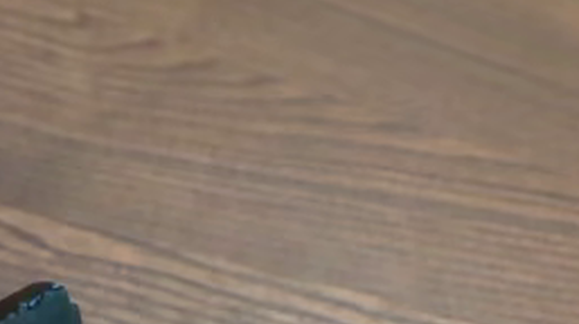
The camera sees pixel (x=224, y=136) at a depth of 353 millimetres.
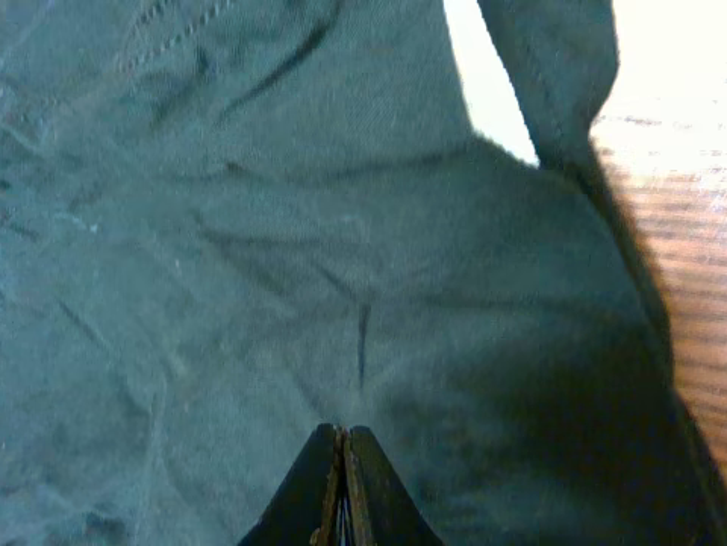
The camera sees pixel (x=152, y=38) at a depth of 170 millimetres.
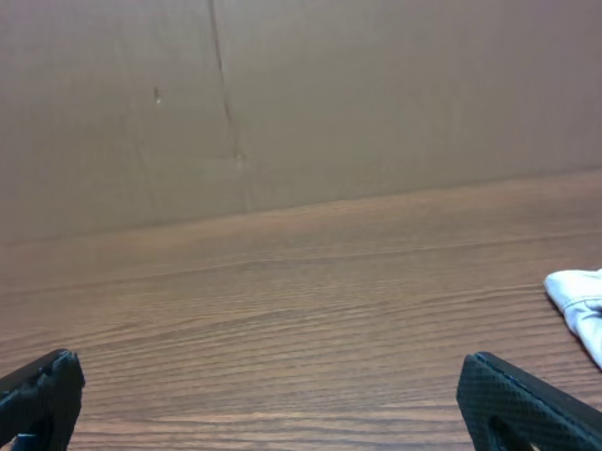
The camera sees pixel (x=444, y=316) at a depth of 377 millimetres.
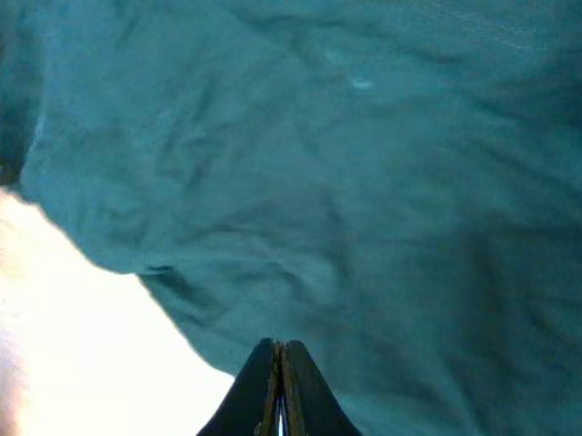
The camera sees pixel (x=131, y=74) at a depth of 280 millimetres.
